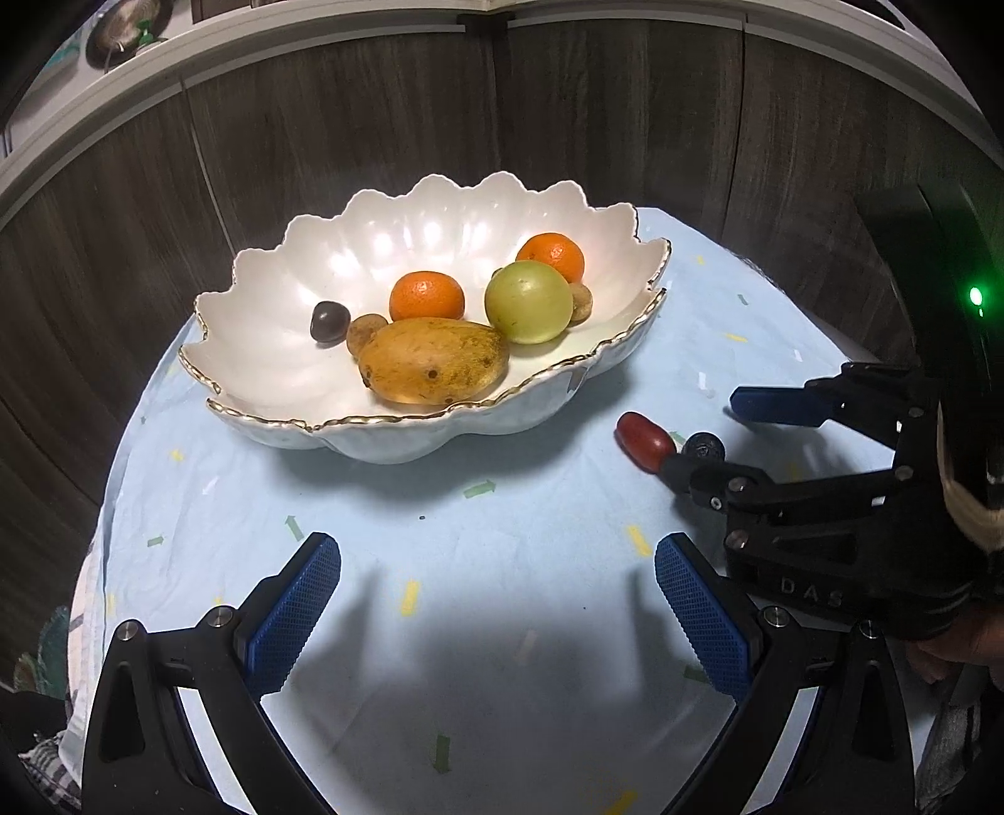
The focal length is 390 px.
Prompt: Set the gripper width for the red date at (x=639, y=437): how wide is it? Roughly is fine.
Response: 2 cm

